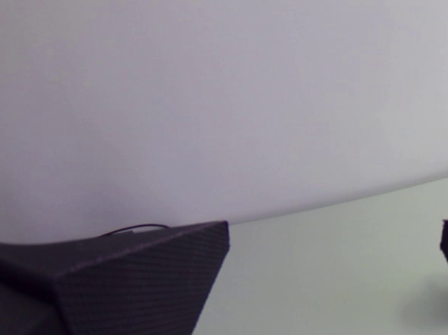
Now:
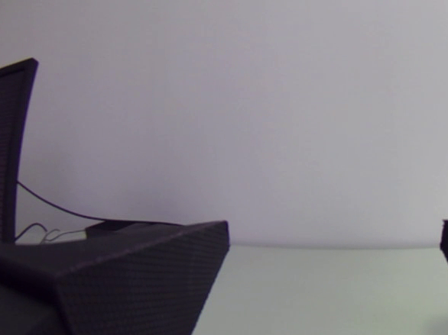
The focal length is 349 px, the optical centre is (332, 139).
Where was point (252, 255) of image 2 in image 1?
hidden
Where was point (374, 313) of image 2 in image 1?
[356, 293]
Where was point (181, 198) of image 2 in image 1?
[139, 196]
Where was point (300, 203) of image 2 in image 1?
[255, 171]
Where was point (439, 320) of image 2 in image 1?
[422, 291]
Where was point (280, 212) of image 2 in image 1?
[238, 185]
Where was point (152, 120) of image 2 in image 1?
[84, 129]
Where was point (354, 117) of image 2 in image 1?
[288, 70]
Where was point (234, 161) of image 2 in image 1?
[176, 147]
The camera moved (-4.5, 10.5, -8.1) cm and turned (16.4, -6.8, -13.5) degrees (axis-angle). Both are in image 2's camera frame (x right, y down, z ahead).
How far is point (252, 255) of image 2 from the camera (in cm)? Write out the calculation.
In image 1: hidden, so can't triangulate
Depth ≈ 77.0 cm
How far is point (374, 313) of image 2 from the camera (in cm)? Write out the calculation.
In image 1: (356, 293)
Lens distortion: too large to triangulate
Depth ≈ 48.1 cm
